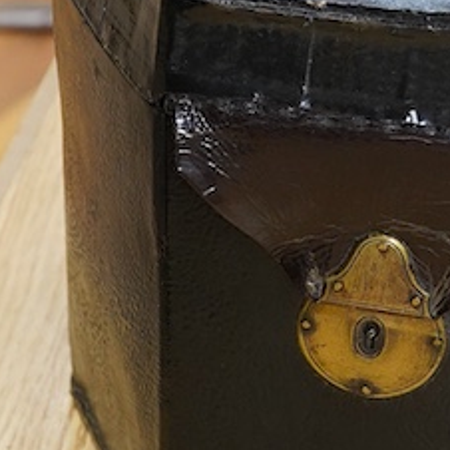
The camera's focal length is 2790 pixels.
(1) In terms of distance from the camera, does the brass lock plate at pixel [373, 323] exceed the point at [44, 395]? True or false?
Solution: False.
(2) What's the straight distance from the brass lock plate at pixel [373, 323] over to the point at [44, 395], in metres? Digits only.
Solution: 0.162
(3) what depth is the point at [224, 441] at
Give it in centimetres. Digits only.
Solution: 67.0
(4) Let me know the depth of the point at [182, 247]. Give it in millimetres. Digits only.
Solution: 648
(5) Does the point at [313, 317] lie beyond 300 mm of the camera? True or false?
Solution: True.
